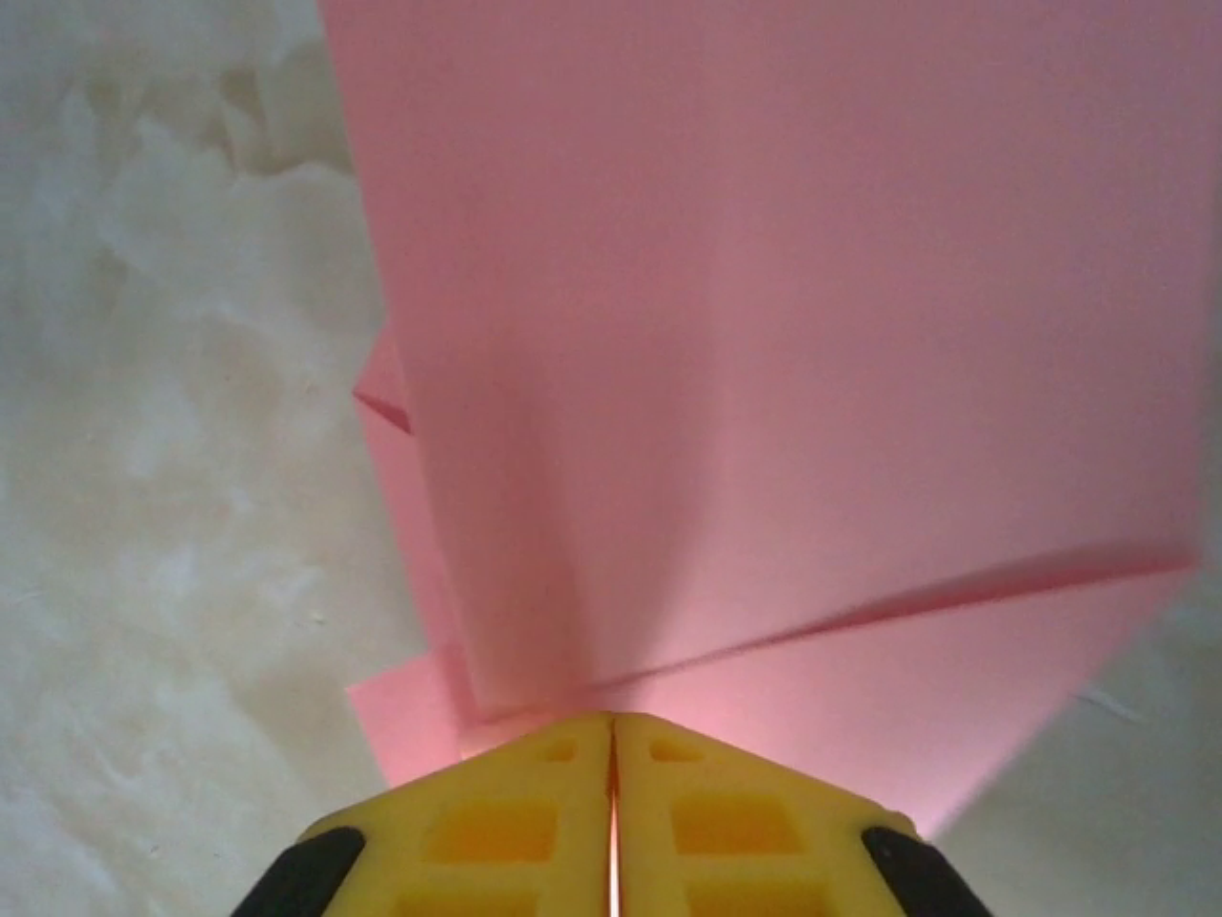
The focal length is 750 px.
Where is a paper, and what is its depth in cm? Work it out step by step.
Location: (764, 344)
Endpoints: (361, 417), (1200, 417)
Size in the image = 1200 - 361 = 839 px
Actual size ≈ 13.1 cm
Depth = focal length × actual size / size in the image = 750 × 13.1 / 839 = 11.7 cm
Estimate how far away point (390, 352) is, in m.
0.14
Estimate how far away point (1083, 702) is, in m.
0.10
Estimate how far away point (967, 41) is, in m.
0.11
